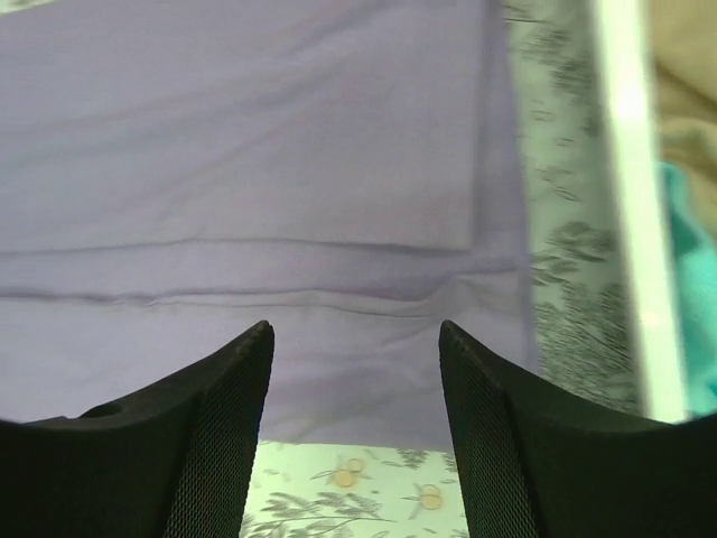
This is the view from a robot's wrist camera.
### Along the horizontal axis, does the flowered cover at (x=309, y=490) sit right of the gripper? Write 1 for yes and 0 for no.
0

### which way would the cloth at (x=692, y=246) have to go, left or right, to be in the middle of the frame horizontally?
left

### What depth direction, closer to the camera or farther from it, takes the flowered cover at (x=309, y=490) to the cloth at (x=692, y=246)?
closer

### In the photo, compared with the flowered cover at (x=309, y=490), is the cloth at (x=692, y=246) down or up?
up

